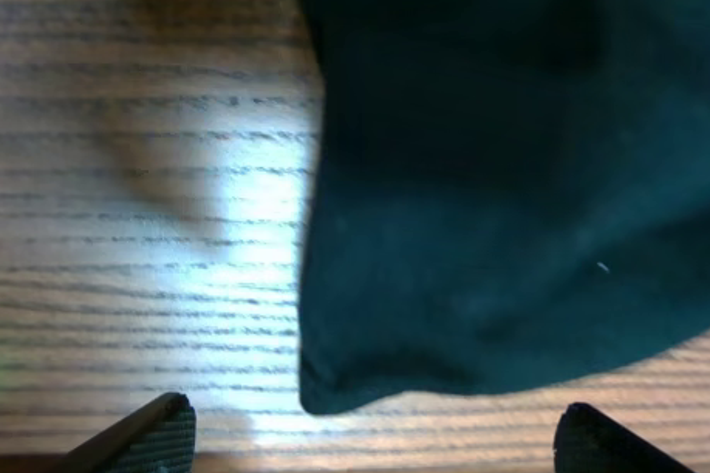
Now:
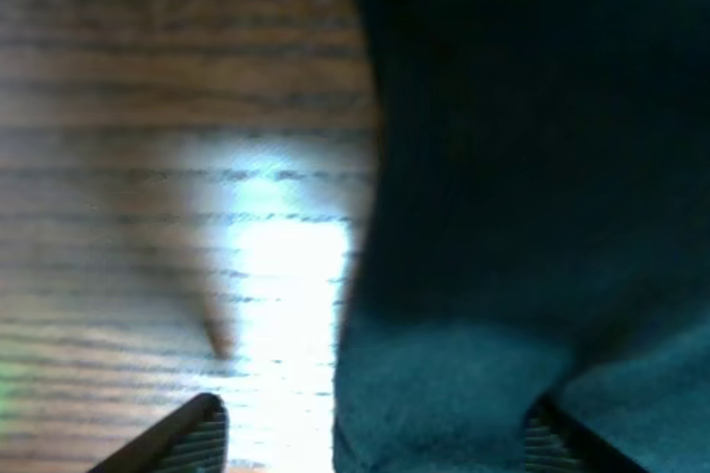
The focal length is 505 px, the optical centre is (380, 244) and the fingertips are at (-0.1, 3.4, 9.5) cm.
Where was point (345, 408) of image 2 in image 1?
[307, 334]
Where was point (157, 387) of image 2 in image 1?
[149, 330]
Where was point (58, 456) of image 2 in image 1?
[58, 410]
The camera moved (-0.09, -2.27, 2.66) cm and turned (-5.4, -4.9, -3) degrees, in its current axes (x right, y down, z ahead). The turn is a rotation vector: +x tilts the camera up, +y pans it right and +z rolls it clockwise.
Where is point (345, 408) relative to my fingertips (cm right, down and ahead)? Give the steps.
Match in image 1: (307, 334)
Lens distortion: small
Without the rotation = (307, 334) rotated by (5.4, 4.9, 3) degrees = (348, 282)
Parallax in y = 282 - 408 = -126 px
Pixels from centre = 282 - 244 = 38 px
Depth = (focal length * move down - pixels from centre * move ahead) / parallax = (505 * (-2.27) - 38 * 2.66) / (-126) = (-1146.35 - 101.08) / (-126) = -1247.43 / (-126) = 9.9 cm
Right of the camera = (x - centre x) * depth / focal length = (345 - 380) * 9.9 / 505 = -0.7 cm
Down from the camera = (y - centre y) * depth / focal length = (408 - 244) * 9.9 / 505 = 3.2 cm
Offset = (right, down, depth) - fingertips = (-0.7, 3.2, 9.9) - (-0.1, 3.4, 9.5) = (-0.6, -0.2, 0.4) cm
Is that point where the fingertips would close? yes
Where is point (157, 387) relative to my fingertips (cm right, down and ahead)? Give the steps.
Match in image 1: (149, 330)
Lens distortion: small
Without the rotation = (149, 330) rotated by (5.4, 4.9, 3) degrees = (199, 269)
Parallax in y = 269 - 387 = -118 px
Pixels from centre = 269 - 244 = 25 px
Depth = (focal length * move down - pixels from centre * move ahead) / parallax = (505 * (-2.27) - 25 * 2.66) / (-118) = (-1146.35 - 66.5) / (-118) = -1212.85 / (-118) = 10.3 cm
Right of the camera = (x - centre x) * depth / focal length = (157 - 380) * 10.3 / 505 = -4.5 cm
Down from the camera = (y - centre y) * depth / focal length = (387 - 244) * 10.3 / 505 = 2.9 cm
Offset = (right, down, depth) - fingertips = (-4.5, 2.9, 10.3) - (-0.1, 3.4, 9.5) = (-4.4, -0.5, 0.8) cm
Is that point where the fingertips would close? maybe
